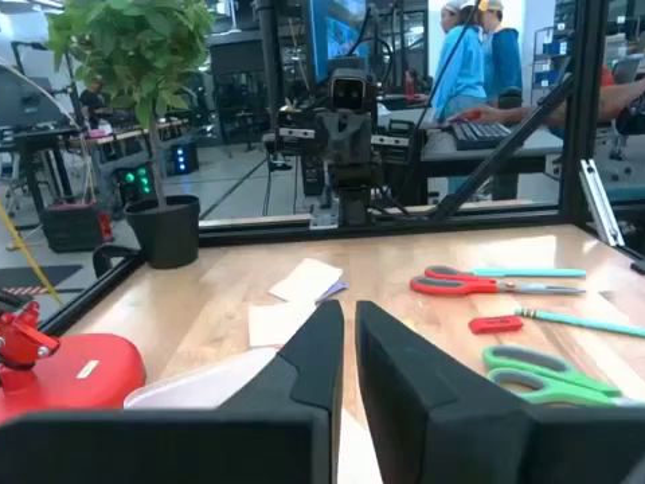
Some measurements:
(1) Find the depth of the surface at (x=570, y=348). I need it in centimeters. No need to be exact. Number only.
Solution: 40
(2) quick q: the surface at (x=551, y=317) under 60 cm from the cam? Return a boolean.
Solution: true
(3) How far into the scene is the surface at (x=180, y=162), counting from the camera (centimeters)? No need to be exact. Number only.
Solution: 478
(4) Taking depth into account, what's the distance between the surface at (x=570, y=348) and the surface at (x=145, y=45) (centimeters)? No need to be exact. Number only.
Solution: 59
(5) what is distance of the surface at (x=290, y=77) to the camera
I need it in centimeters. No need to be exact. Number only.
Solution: 122
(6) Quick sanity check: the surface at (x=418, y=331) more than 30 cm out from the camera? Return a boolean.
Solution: true
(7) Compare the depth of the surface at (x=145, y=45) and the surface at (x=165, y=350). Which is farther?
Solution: surface at (x=145, y=45)
